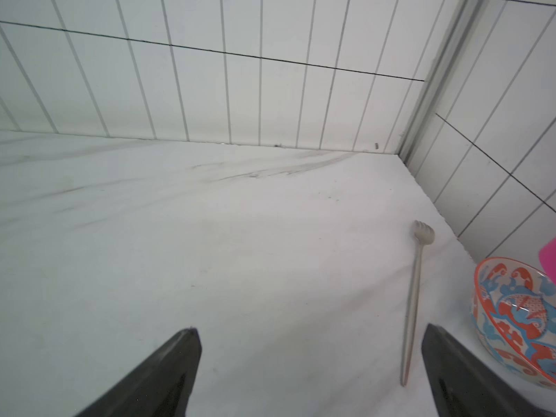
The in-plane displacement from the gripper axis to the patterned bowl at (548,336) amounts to 8.8 in right and 4.4 in down.
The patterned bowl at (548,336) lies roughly 10.5 in from the fingertips.
